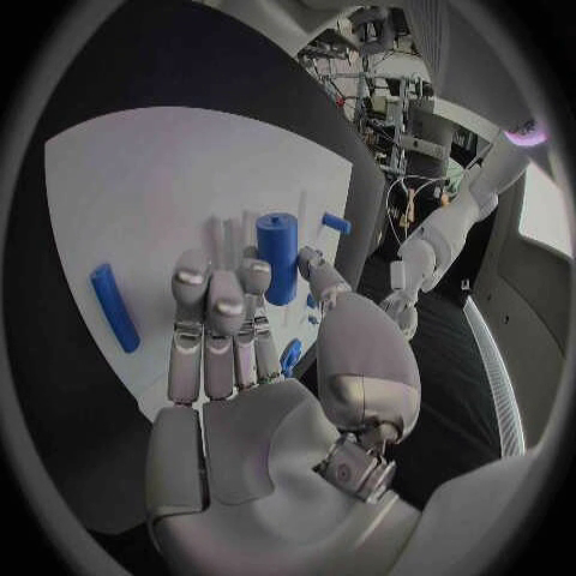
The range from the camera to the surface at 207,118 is 7.8 centimeters.
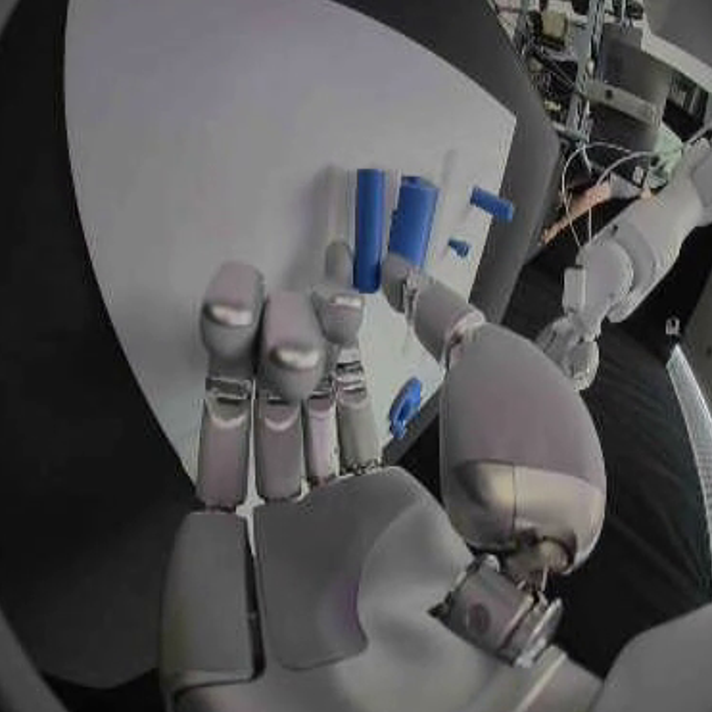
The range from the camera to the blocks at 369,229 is 12.3 centimeters.
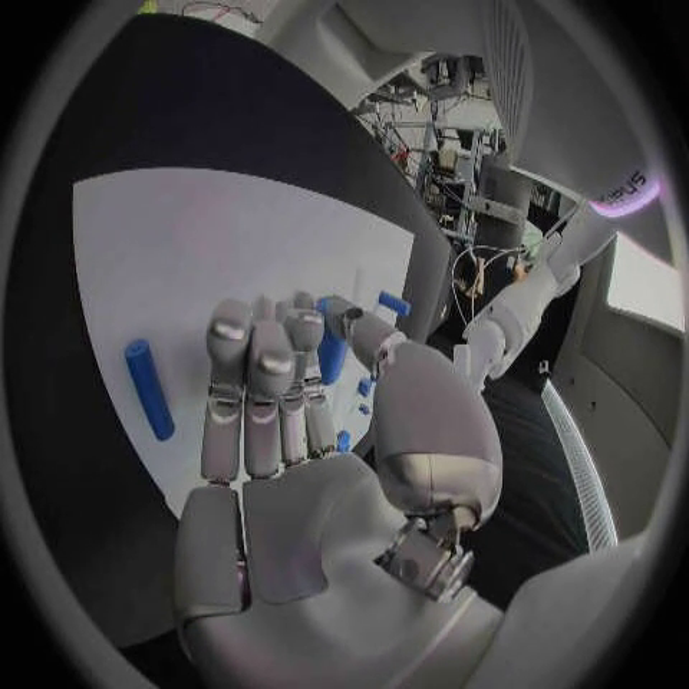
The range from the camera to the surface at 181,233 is 7.4 centimeters.
